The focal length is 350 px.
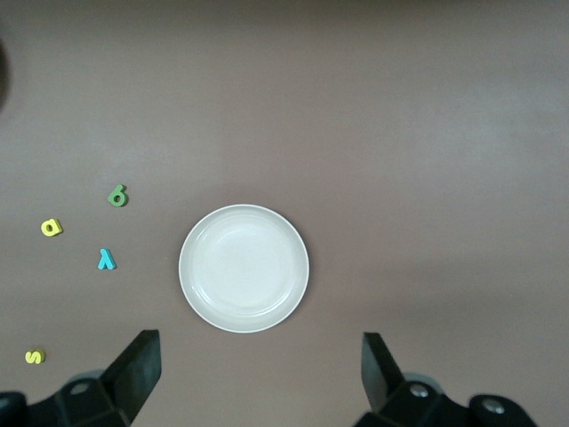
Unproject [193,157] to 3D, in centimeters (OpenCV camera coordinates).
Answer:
(-14.6, -9.1, 53.8)

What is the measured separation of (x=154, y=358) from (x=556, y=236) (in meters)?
0.631

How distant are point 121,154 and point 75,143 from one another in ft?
0.247

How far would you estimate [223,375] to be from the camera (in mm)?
557

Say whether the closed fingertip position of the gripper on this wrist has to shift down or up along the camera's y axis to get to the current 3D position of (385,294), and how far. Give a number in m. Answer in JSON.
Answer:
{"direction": "down", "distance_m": 0.068}

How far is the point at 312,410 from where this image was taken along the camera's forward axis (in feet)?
1.835

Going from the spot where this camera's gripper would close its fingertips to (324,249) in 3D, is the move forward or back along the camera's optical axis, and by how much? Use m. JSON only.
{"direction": "forward", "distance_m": 0.382}

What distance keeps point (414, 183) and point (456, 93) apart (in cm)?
15.4

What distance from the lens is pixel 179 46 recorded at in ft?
1.738

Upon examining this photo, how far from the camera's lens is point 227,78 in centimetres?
53.2

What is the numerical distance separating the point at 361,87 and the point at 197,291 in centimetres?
40.7

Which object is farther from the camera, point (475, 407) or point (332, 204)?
point (332, 204)

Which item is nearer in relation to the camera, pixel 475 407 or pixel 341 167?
pixel 475 407

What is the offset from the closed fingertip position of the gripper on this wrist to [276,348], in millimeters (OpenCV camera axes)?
(-5, 156, 390)

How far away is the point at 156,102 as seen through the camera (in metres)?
0.534

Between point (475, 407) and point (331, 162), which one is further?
point (331, 162)

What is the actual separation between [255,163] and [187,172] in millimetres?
109

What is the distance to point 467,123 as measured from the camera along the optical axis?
53.7 centimetres

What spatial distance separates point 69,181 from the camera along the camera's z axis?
0.541m

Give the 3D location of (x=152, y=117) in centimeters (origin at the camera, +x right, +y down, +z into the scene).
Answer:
(-21.0, -15.2, 53.5)

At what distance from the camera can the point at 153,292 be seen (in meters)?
0.550

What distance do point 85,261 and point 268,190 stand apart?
0.314 meters

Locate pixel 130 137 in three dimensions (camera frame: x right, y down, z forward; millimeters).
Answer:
(-246, -122, 537)

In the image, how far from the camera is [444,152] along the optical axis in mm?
539

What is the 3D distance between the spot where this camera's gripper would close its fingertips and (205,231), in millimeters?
385
